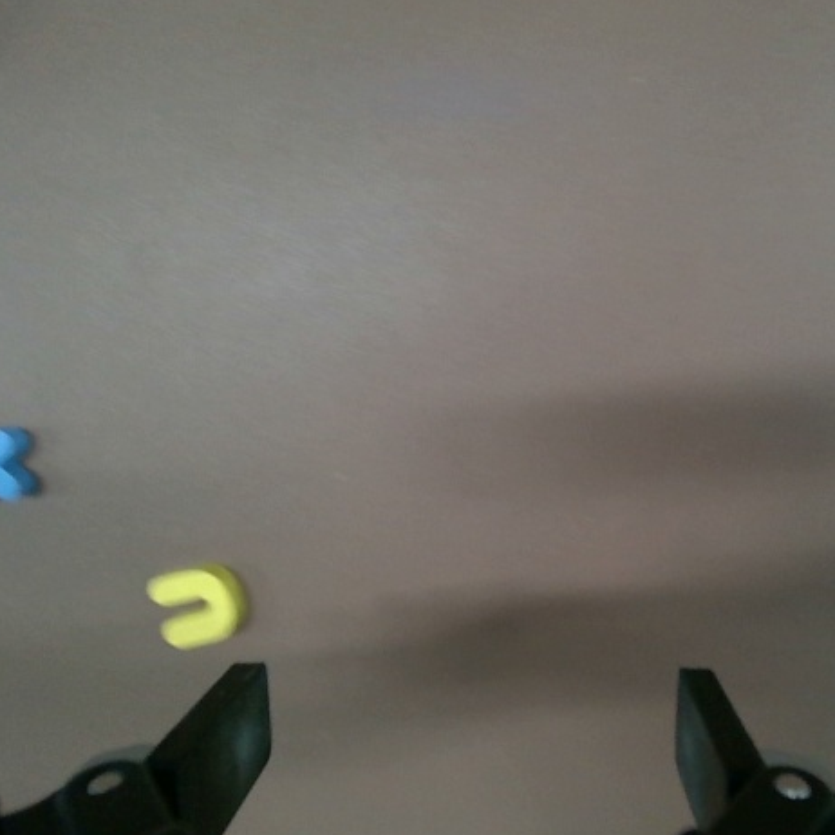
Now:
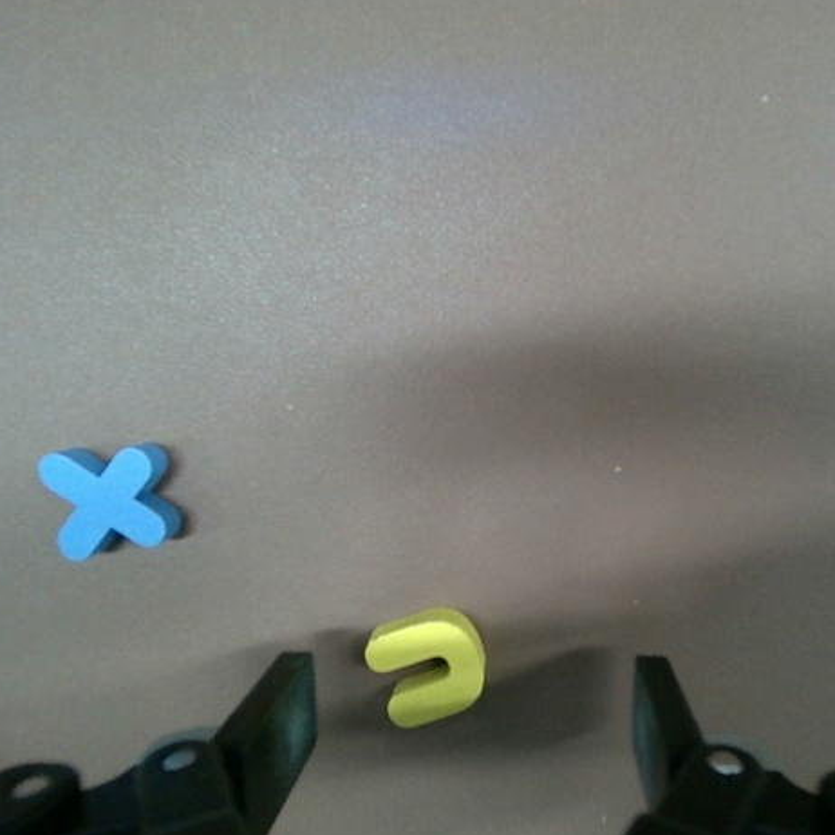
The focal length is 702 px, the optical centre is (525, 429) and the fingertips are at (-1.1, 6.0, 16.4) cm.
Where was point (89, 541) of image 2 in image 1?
out of view
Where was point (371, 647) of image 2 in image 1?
[154, 587]
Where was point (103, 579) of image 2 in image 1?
out of view
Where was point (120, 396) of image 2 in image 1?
[0, 392]
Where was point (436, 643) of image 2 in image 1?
[200, 588]
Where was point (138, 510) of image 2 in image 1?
[3, 475]
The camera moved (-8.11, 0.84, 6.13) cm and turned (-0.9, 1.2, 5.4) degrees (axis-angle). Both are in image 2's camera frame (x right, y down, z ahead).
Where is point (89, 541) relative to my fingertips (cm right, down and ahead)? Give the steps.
In image 1: out of view, so can't triangulate
Depth by eye ≈ 15.0 cm
Right of the camera = (x − centre x) × depth / focal length = (89 − 525) × 15.0 / 702 = -9.3 cm
Down from the camera = (y − centre y) × depth / focal length = (541 − 429) × 15.0 / 702 = 2.4 cm
Offset = (right, down, depth) − fingertips = (-9.3, 2.4, 15.0) − (-1.1, 6.0, 16.4) = (-8.2, -3.6, -1.4) cm
If I closed now, would that point be between the fingertips? no
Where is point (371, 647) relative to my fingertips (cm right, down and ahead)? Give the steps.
In image 1: (154, 587)
Lens distortion: small
Without the rotation = (154, 587) rotated by (0.9, -1.2, -5.4) degrees = (153, 612)
Parallax in x = 153 − 371 = -218 px
Pixels from centre = 153 − 525 = -372 px
Depth = (focal length × move right − pixels from centre × move ahead) / parallax = (702 × (-8.11) − (-372) × 6.13) / (-218) = (-5693.22 − (-2280.36)) / (-218) = -3412.86 / (-218) = 15.7 cm
Right of the camera = (x − centre x) × depth / focal length = (371 − 525) × 15.7 / 702 = -3.4 cm
Down from the camera = (y − centre y) × depth / focal length = (647 − 429) × 15.7 / 702 = 4.9 cm
Offset = (right, down, depth) − fingertips = (-3.4, 4.9, 15.7) − (-1.1, 6.0, 16.4) = (-2.3, -1.1, -0.7) cm
If I closed now, would that point be between the fingertips? maybe
